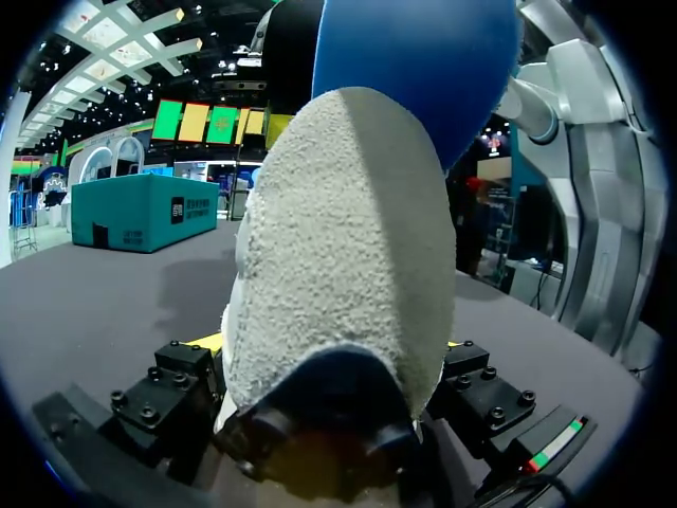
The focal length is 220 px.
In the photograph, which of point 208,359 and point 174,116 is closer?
point 208,359

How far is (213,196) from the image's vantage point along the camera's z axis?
57.6cm

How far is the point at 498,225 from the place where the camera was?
70.25 inches

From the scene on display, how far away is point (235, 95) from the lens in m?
4.119

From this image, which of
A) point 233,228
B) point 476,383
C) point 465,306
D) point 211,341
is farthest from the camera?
point 233,228

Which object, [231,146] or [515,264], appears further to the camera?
[231,146]

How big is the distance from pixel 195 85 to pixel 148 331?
20.761 ft

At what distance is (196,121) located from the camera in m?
4.050

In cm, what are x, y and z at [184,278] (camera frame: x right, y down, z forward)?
(-18.0, 3.1, 23.1)

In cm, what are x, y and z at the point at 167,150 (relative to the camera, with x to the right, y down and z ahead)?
(-411.5, -258.2, 407.2)

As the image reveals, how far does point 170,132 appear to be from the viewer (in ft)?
12.790

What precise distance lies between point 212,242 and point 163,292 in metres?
0.274

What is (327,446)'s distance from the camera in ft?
0.115

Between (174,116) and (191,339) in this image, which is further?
(174,116)

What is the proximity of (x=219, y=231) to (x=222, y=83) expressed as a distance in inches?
222.38

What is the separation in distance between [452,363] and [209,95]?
6288mm

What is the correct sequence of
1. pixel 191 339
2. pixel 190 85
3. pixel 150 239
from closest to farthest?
pixel 191 339
pixel 150 239
pixel 190 85

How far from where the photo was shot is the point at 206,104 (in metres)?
3.972

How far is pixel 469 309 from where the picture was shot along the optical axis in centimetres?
23.5

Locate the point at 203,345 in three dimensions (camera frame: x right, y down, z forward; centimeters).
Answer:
(-5.2, 3.7, 7.5)

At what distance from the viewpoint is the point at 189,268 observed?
0.267 m

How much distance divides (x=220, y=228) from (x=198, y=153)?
5.228 meters

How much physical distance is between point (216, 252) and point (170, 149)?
592.0 centimetres
